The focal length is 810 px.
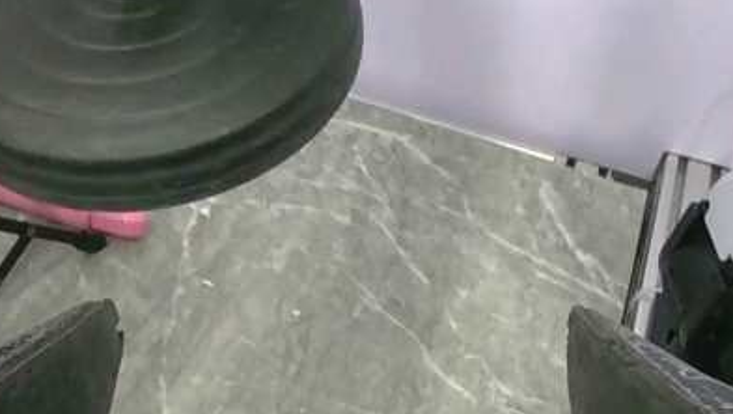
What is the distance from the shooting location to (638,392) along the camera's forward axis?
107 mm

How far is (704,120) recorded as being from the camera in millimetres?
703

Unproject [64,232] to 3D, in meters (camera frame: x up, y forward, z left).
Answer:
(-0.017, 0.547, 0.205)

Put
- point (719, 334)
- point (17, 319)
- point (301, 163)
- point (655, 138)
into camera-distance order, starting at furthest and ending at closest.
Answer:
point (655, 138) → point (301, 163) → point (17, 319) → point (719, 334)

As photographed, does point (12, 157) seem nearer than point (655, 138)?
Yes

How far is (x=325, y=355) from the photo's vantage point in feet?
1.722

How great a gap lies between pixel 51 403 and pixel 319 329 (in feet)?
1.405

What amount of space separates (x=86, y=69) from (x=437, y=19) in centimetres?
58.6

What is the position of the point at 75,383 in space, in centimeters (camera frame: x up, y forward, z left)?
(-2.8, 12.7, 4.6)

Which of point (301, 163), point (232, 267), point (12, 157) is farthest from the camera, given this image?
point (301, 163)

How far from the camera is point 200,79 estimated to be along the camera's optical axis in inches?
7.20

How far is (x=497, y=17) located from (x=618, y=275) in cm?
25.5

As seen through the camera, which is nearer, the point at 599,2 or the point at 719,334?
the point at 719,334

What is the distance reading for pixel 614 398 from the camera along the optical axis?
11.8 centimetres

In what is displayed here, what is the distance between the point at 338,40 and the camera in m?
0.195

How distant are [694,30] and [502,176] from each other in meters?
0.196

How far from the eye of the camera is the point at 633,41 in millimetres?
684

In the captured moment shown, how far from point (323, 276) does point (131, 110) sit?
0.407 m

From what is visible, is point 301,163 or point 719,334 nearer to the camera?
point 719,334

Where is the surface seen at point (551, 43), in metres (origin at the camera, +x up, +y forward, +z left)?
(0.143, 0.712, -0.163)

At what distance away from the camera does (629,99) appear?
717 millimetres

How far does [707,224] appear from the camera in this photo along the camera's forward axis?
1.411 ft

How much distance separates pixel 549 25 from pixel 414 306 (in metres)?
0.294
